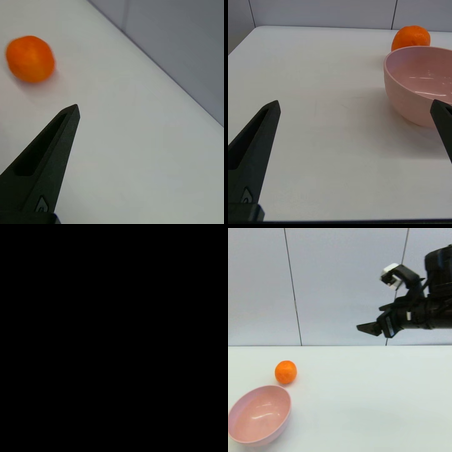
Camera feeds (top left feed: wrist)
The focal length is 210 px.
From this photo, how wide is the orange at (x=31, y=58), in cm? -> 7.5
the depth at the orange at (x=31, y=58), in cm? -> 34.7
